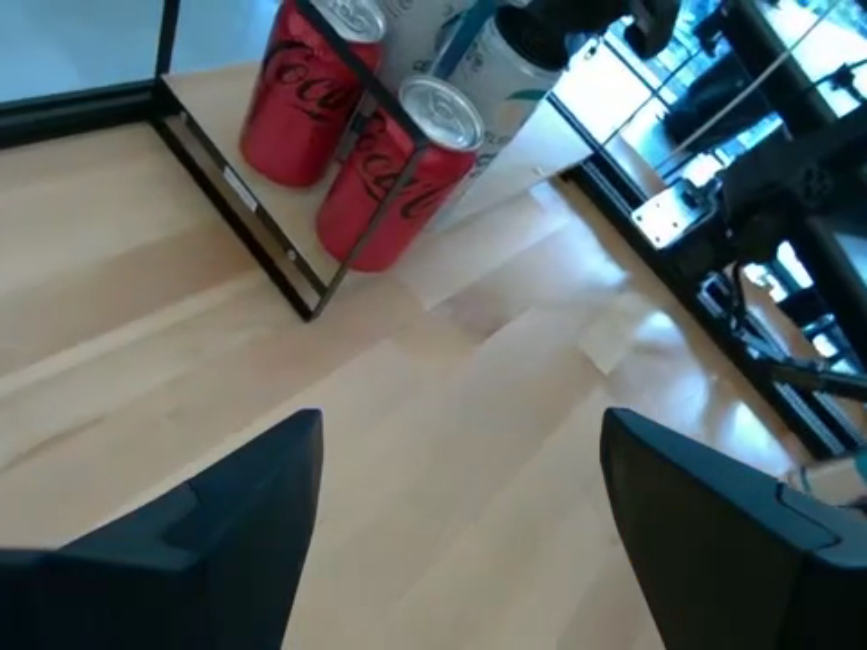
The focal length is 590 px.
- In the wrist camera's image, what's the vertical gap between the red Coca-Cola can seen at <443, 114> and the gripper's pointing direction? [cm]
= 5.8 up
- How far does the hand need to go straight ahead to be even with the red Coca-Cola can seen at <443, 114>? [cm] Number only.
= 24.6
